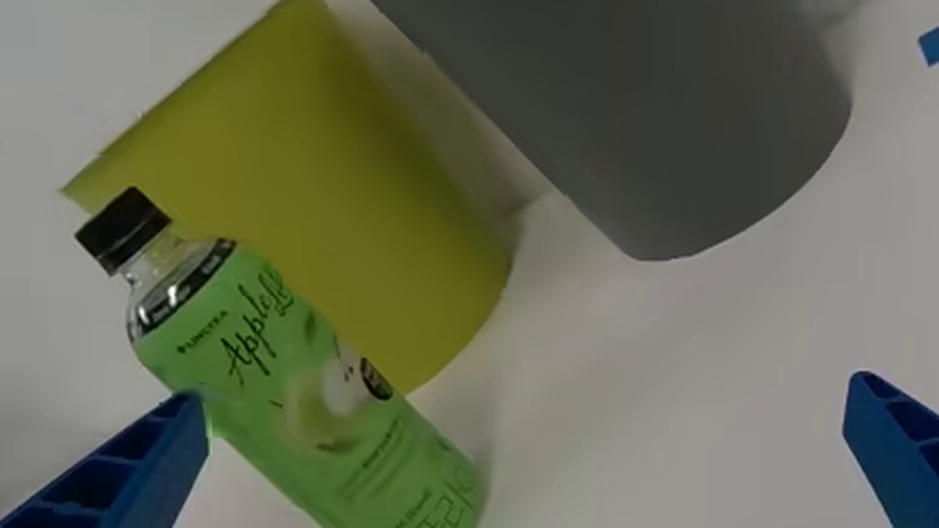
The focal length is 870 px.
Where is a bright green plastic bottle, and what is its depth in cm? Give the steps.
Pixel: (264, 367)
Edge pixels: (225, 436), (330, 329)
Apparent size = √((330 − 225)² + (436 − 329)²) = 150 px
Actual size ≈ 5.8 cm
Depth = focal length × actual size ÷ apparent size = 870 × 5.8 ÷ 150 = 33.6 cm
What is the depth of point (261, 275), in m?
0.353
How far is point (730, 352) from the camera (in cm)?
36.5
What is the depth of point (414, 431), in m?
0.377
